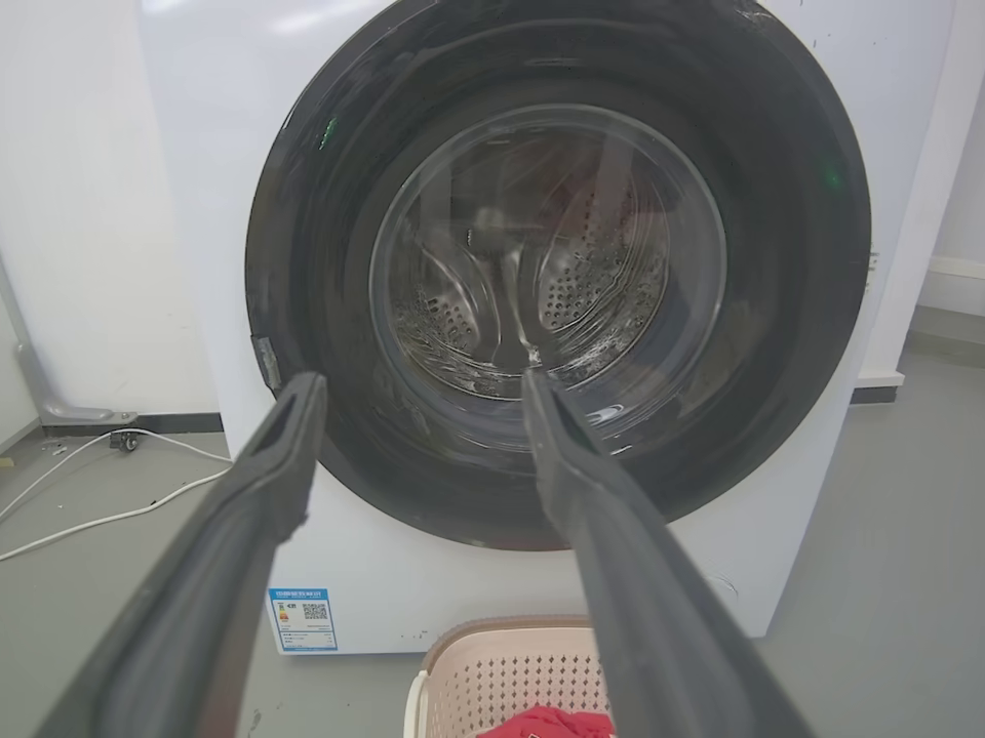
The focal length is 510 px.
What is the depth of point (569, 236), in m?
0.451
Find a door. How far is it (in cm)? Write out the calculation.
Position in the image: (787, 257)
Edge pixels: (245, 275), (866, 275)
Span in pixels = 866 - 245 = 621 px
Actual span ~ 48.5 cm
Distance from the camera = focal length * actual span / span in pixels = 510 * 48.5 / 621 = 39.8 cm
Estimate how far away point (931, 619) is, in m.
0.640
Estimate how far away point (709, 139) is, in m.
0.367
